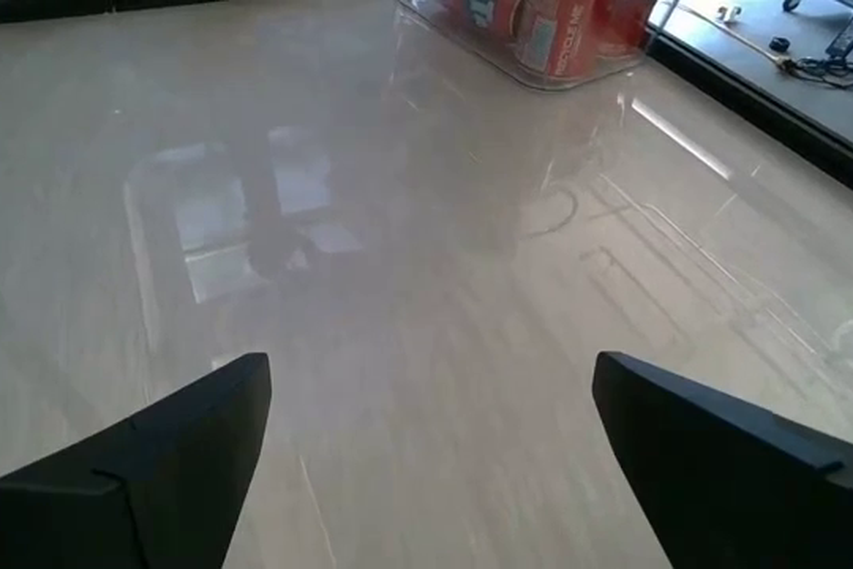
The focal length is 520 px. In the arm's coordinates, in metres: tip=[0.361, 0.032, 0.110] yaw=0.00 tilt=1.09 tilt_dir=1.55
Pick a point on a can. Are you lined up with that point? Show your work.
Can: pixel (558, 49)
Where the gripper would land if lowered vertically: (408, 537)
Gap right in the image ≈ 0.126 m
Gap up in the image ≈ 0.352 m
Image right, in the arm's axes = (cos(yaw), sin(yaw)) = (cos(0.00), sin(0.00)) = (1.000, 0.000)
Image up, in the arm's axes = (-sin(yaw), cos(yaw)) = (0.000, 1.000)
Move = gap right × image right + gap up × image up = 0.126 × (1.000, 0.000) + 0.352 × (0.000, 1.000) = (0.126, 0.352) m
Target = tip + move = (0.361, 0.032) + (0.126, 0.352) = (0.487, 0.384) m
Distance to move = √(0.126² + 0.352²) = 0.374 m
Lined up (within 0.02 m)? 0.374 ≥ 0.02, so no
